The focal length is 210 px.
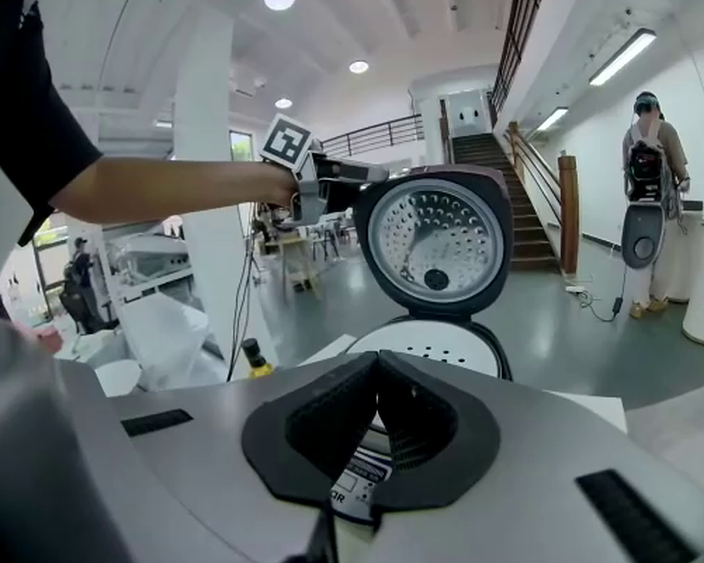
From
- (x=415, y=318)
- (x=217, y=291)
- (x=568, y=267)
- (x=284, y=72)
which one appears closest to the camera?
(x=415, y=318)

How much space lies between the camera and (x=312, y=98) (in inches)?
229.66

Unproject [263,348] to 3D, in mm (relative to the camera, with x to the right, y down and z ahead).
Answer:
(-556, 429, 1301)

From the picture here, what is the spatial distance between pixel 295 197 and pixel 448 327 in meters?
0.340

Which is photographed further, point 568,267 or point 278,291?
point 278,291

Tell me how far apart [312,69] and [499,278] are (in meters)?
8.057

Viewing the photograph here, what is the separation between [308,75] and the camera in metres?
4.910

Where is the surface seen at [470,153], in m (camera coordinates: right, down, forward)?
(2.702, -2.921, 3.869)

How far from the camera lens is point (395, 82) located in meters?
4.737

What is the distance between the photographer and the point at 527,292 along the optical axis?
1.589 m

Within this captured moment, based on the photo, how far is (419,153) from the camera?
520.2 centimetres

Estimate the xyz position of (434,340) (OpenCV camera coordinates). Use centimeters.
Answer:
(14.9, 11.1, 36.8)

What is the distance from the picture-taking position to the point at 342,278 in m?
3.107

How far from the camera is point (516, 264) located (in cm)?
202.8

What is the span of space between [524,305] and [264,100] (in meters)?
8.734

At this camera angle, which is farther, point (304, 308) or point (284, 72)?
point (284, 72)

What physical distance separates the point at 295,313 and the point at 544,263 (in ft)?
9.414

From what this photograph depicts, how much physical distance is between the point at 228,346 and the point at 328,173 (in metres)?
1.251

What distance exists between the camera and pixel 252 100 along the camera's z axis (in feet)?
17.028

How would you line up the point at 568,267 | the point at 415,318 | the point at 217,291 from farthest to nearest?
the point at 568,267 > the point at 217,291 > the point at 415,318

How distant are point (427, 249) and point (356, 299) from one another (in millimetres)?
2011

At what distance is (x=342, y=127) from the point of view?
19.759 ft

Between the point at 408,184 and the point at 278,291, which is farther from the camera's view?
the point at 278,291
